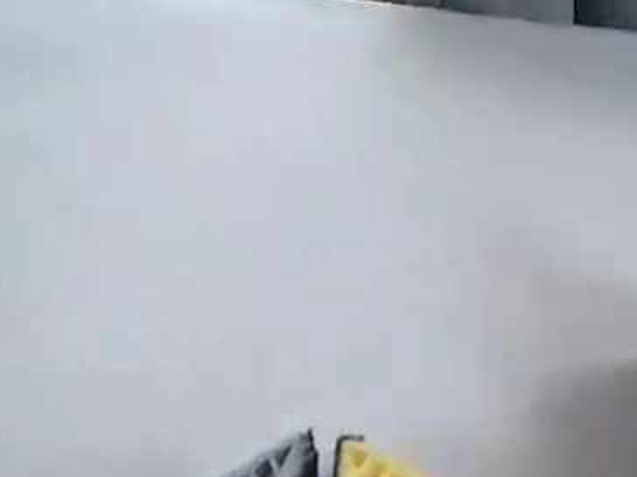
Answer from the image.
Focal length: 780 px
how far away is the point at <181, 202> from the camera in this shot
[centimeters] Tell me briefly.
42.3 cm or so.

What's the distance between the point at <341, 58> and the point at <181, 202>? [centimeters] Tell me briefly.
Estimated: 16.4 cm.

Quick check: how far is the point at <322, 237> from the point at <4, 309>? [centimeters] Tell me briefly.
That's roughly 15.3 cm.

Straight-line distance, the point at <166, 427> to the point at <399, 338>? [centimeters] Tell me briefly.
approx 10.4 cm

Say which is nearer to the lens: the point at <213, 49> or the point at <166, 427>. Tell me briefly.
The point at <166, 427> is nearer.

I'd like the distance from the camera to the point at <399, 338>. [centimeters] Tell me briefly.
It's about 33.7 cm away.

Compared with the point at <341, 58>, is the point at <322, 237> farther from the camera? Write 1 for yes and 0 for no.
0

